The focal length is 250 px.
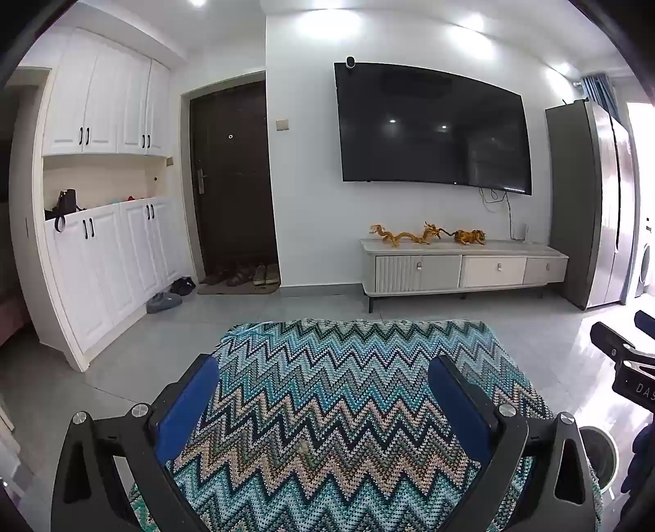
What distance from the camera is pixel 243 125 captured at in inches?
77.07

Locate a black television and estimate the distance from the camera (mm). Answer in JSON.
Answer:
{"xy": [432, 129], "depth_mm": 1337}

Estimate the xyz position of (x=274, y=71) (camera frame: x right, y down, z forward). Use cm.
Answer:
(-35.1, -151.3, 128.6)

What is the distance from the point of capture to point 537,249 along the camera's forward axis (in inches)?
57.28

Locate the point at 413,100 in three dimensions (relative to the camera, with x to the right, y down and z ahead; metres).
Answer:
(0.602, -1.228, 1.272)

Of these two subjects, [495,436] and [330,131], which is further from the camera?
[330,131]

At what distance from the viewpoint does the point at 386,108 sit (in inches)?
51.35

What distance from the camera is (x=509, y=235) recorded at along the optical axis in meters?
1.607

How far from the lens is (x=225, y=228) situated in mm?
2335

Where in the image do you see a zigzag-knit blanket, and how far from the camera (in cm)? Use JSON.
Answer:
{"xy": [339, 409], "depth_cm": 33.1}

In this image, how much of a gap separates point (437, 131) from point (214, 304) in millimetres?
2085

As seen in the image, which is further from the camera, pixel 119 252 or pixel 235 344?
pixel 119 252

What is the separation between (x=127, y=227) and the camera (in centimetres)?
145.2

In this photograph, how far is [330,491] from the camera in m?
0.209

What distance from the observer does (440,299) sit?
164.0cm

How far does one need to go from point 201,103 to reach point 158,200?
44.53 inches

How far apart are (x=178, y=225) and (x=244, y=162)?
0.875 metres

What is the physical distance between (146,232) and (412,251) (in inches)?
80.27

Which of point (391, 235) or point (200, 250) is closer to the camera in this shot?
point (391, 235)
